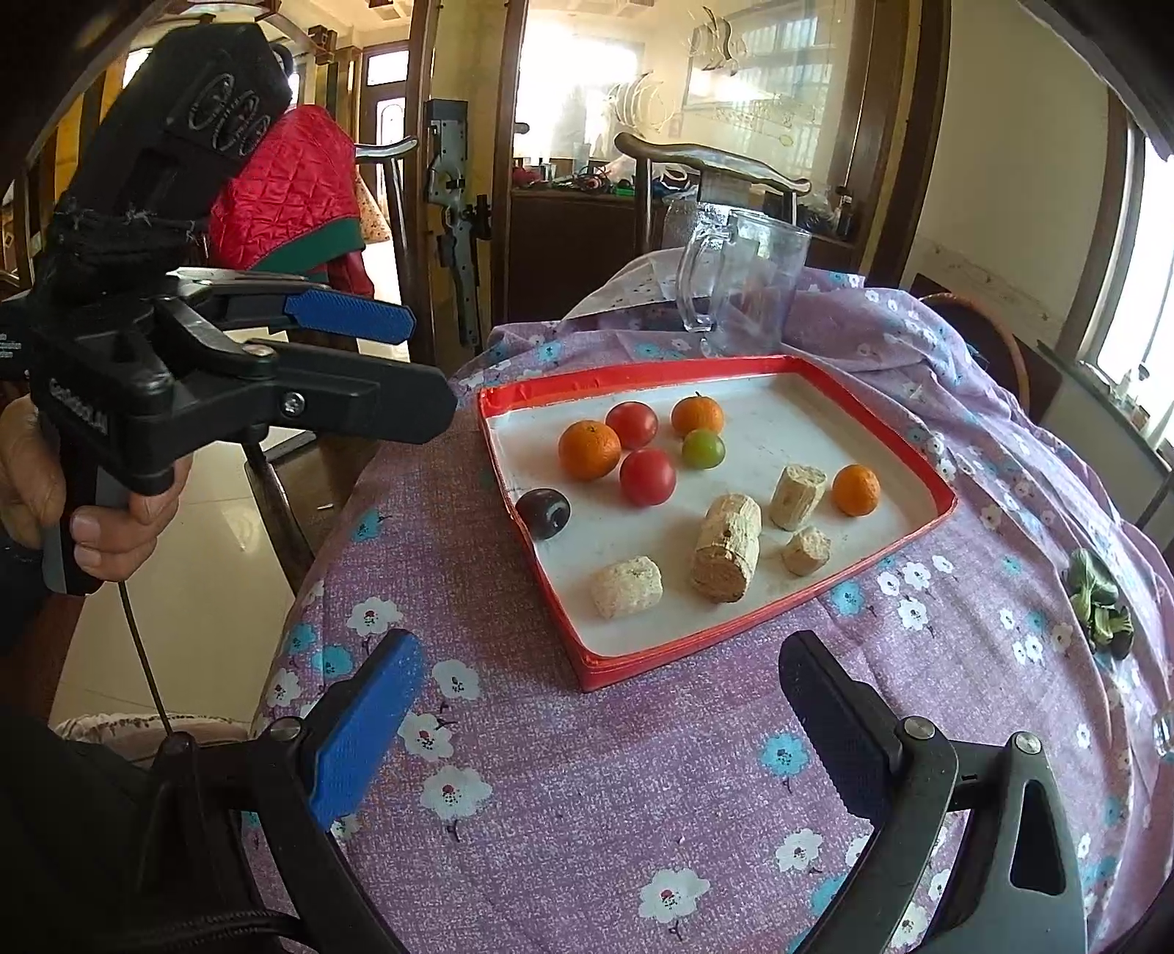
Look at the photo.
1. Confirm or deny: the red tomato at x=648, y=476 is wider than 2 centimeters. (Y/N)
Y
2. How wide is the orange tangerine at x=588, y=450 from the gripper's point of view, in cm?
3.6 centimeters
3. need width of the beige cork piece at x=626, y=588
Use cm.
3.3 centimeters
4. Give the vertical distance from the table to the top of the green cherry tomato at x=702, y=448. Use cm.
2.4 centimeters
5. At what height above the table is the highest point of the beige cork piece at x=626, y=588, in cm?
2.5 centimeters
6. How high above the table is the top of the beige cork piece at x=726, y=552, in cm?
3.7 centimeters
